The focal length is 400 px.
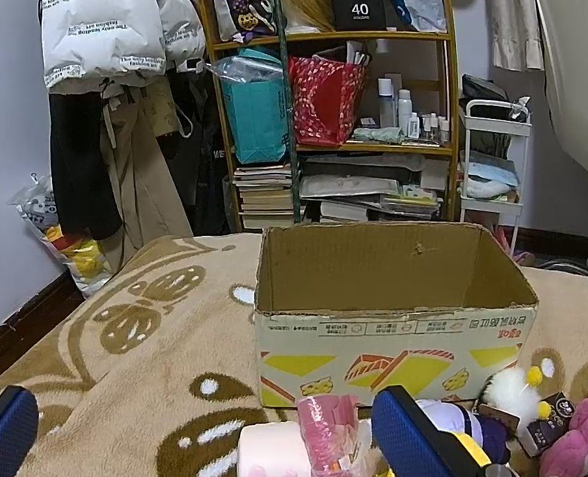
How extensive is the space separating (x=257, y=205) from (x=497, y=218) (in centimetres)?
86.8

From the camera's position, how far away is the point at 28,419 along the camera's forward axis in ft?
0.263

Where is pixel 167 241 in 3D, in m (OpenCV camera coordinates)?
(-0.229, 0.004, 0.706)

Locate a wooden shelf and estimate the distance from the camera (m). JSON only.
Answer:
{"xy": [379, 148], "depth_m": 1.115}

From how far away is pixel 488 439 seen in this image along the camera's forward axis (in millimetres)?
271

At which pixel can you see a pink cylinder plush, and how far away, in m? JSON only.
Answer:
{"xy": [272, 474], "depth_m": 0.224}

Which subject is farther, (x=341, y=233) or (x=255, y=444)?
(x=341, y=233)

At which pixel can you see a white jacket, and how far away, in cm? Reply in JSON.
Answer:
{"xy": [106, 0], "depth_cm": 73.4}

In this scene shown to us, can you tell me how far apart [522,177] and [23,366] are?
3.913ft

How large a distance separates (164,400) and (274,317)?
6.24 inches

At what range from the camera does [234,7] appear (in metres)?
0.975

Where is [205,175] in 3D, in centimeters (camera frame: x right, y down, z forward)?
(-28.7, -21.2, 129.1)

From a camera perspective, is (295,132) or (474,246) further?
(295,132)

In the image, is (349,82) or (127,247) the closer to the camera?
(349,82)

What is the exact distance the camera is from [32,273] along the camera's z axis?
1.123 meters

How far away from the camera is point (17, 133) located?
1024mm

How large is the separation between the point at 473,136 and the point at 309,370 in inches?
46.29

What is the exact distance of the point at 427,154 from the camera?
115.0 centimetres

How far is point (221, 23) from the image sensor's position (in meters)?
1.014

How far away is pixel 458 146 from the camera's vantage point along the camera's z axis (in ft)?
3.450
